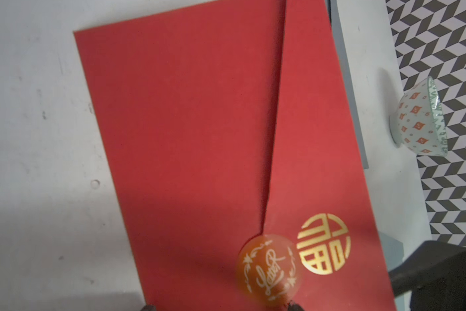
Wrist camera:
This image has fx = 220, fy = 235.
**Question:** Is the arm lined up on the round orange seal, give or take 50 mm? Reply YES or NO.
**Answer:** YES

